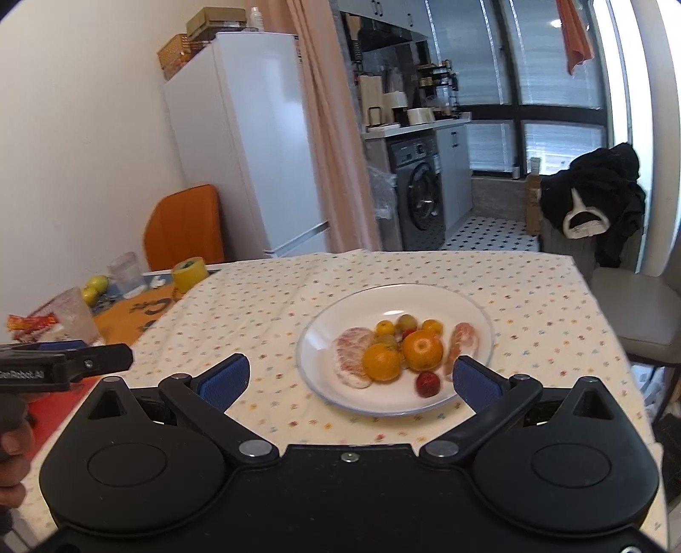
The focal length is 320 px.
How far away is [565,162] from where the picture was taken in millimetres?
2065

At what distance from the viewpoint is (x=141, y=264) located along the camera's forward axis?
4.020ft

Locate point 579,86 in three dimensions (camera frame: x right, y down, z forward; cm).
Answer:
(179.5, -152.2, 162.2)

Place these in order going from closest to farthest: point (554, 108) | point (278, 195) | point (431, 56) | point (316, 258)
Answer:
1. point (316, 258)
2. point (278, 195)
3. point (554, 108)
4. point (431, 56)

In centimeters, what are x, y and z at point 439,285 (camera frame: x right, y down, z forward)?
(13.6, 0.6, 46.9)

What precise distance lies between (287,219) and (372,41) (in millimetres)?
1584

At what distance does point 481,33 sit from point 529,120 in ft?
2.89

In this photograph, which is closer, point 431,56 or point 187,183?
point 187,183

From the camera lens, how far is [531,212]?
2.13 m

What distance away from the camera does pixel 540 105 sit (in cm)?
193.6

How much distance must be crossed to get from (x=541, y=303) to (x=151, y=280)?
878 mm

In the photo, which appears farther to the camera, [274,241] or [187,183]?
[187,183]

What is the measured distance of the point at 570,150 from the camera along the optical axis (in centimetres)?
199.1

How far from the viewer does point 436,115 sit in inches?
87.70

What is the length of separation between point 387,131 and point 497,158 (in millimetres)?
1451

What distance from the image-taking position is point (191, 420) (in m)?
0.06

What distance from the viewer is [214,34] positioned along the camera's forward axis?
86.8cm
